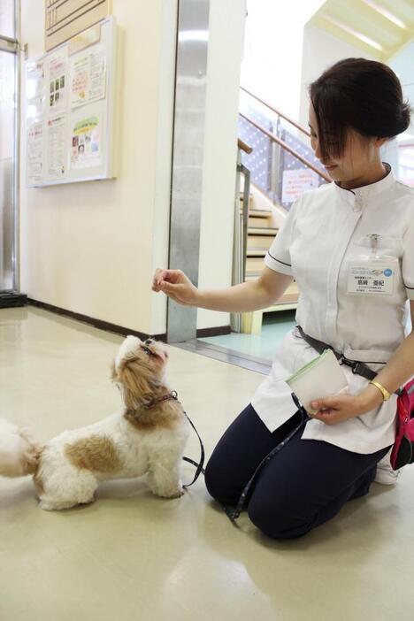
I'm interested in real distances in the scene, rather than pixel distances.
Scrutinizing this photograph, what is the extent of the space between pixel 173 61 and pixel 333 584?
3.07 metres

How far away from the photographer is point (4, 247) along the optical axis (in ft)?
16.5

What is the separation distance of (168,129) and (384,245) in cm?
236

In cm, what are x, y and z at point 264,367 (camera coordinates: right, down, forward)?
(33, 33, 291)

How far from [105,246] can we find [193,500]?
2578 millimetres

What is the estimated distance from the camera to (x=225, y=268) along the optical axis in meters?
3.71

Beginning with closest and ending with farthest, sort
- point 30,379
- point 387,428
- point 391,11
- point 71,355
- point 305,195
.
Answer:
1. point 387,428
2. point 305,195
3. point 30,379
4. point 71,355
5. point 391,11

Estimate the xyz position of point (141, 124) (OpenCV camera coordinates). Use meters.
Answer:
(-0.43, -1.22, 3.29)

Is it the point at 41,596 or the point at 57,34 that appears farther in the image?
the point at 57,34

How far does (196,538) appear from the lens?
128 cm

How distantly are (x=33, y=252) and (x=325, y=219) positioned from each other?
3945 mm

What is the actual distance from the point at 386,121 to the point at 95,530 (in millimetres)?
1229

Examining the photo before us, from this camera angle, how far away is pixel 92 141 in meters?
3.63

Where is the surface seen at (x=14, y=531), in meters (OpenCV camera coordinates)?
(-0.49, 0.56, 1.29)

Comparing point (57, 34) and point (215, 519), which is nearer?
point (215, 519)

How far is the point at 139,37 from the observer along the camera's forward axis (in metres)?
3.25

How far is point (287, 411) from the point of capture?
139 centimetres

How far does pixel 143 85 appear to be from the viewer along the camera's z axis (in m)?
3.25

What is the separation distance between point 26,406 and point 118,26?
265cm

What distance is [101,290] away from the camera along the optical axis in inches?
151

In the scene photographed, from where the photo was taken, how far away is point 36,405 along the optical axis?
7.10ft

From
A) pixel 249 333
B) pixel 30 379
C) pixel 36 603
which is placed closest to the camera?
pixel 36 603

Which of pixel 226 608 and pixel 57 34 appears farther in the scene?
pixel 57 34
